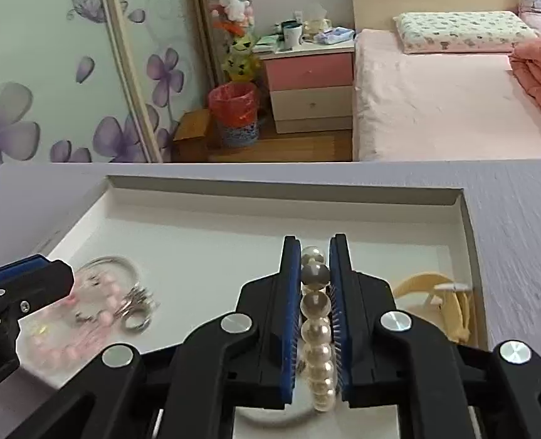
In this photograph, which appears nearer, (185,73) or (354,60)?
(354,60)

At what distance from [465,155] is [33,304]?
950 mm

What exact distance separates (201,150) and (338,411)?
1686mm

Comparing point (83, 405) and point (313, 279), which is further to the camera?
point (313, 279)

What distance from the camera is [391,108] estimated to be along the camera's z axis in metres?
1.120

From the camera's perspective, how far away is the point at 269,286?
0.334 feet

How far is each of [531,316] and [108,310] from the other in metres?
0.279

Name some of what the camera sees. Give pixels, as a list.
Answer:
- white pearl bracelet (319, 345)

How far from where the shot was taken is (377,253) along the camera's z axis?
0.890 feet

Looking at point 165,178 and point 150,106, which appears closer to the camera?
point 165,178

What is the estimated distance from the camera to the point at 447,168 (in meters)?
0.339

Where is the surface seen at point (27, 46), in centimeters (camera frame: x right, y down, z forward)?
(-76.4, -48.0, 92.6)

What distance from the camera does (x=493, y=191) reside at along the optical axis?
0.300 metres

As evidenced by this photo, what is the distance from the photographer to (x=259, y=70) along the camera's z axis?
196.0cm

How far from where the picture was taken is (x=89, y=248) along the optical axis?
12.97 inches

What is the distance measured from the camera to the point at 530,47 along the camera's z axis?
0.997 meters

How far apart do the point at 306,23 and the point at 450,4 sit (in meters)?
0.792

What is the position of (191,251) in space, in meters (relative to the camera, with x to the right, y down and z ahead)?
(-0.064, 0.027, 0.309)
